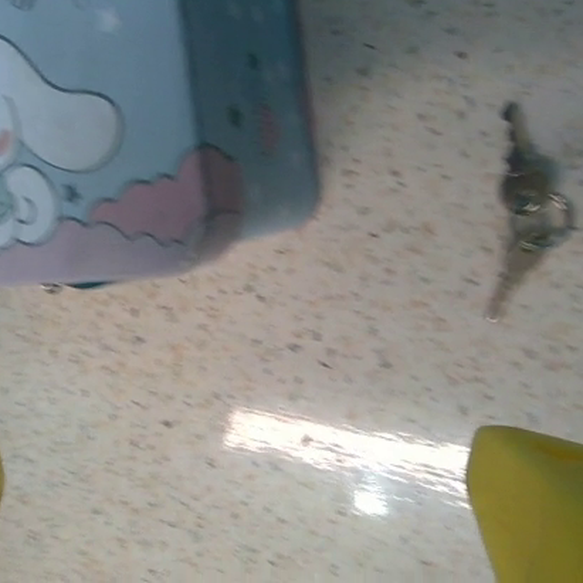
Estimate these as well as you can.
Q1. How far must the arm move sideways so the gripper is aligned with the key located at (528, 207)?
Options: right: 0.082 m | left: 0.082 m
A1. right: 0.082 m

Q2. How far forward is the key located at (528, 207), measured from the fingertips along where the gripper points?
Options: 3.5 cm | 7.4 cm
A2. 7.4 cm

